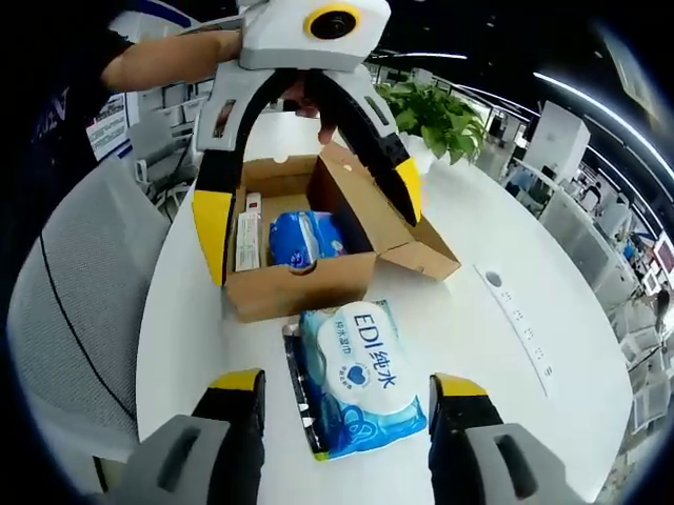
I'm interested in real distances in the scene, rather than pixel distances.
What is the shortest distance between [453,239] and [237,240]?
0.40m

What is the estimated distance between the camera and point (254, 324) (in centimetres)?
24.8

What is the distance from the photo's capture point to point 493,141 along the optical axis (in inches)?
171.14

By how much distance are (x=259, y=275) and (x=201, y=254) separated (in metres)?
0.20

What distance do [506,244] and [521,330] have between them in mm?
261

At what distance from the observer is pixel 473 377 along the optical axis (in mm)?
233

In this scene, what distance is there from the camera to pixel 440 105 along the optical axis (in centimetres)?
43.9

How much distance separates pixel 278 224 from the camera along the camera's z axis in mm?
299

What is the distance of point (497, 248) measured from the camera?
0.43 meters

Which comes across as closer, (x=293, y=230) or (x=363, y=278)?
(x=363, y=278)

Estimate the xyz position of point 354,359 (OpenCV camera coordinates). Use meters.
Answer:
(0.005, 0.072, 0.171)

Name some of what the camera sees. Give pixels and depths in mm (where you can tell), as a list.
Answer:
- grey office chair (74, 316)
- open cardboard shoe box (303, 234): 269 mm
- white carton (246, 242): 246 mm
- green plant (442, 110): 444 mm
- power strip (518, 316): 310 mm
- box lid (381, 214)

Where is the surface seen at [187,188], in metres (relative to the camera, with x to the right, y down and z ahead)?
(-1.576, -0.811, 1.665)

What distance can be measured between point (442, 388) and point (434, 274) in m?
0.23

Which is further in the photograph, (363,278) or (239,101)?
(363,278)

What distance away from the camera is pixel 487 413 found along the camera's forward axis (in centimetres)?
6.1

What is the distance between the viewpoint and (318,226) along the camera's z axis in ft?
0.94

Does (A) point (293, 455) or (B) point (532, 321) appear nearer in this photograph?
(A) point (293, 455)
